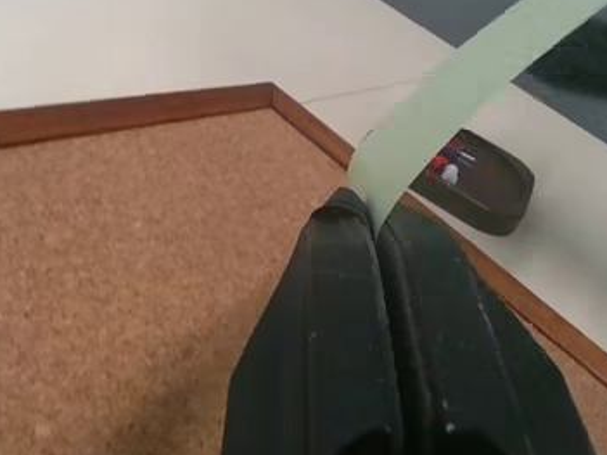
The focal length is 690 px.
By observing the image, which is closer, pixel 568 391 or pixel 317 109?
pixel 568 391

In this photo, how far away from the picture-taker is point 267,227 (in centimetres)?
24.7

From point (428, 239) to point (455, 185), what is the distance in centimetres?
27.0

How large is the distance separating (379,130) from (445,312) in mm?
42

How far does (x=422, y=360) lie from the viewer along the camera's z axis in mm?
63

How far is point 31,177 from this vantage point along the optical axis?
216 millimetres

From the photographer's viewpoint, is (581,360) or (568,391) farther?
(581,360)

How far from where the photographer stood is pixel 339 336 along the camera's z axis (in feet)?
0.210

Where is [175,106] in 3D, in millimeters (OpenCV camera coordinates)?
(-54, -52, 287)

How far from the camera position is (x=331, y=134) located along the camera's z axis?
1.058 feet

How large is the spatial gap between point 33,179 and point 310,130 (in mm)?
140

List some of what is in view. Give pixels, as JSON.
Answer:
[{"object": "note", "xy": [519, 44]}]

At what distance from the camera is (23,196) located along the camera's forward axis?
0.678 ft

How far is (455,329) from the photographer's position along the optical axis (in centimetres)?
6.7

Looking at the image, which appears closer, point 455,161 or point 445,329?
point 445,329

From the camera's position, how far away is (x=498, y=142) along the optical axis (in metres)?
0.454

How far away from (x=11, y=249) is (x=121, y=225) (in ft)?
0.118

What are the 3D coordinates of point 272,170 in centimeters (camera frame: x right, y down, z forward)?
(-1.2, -2.4, 27.9)
